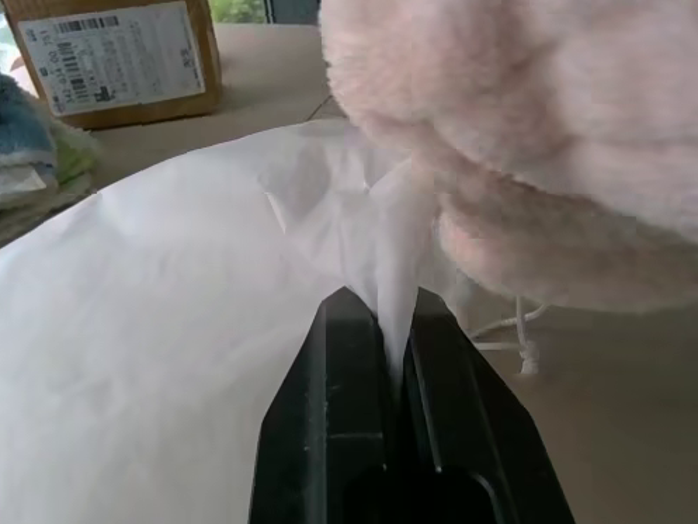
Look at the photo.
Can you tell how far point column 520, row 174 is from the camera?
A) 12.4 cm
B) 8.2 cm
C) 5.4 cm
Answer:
B
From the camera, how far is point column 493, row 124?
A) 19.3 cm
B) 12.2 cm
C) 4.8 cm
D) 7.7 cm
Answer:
D
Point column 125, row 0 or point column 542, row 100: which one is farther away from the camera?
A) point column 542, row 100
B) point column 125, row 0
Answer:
B
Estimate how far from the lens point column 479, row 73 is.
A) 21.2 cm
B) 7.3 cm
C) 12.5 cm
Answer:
B
